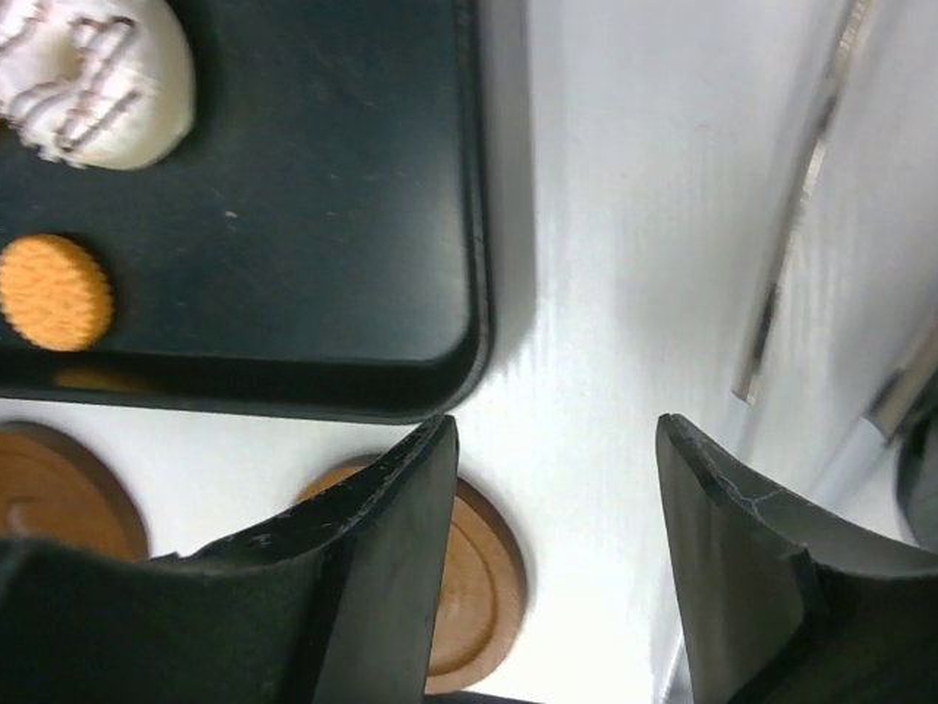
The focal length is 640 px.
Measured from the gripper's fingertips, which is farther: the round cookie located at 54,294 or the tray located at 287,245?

The round cookie

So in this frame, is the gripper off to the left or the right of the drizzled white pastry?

Right

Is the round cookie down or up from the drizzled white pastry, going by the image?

Down

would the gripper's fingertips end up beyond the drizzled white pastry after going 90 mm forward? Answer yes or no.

No

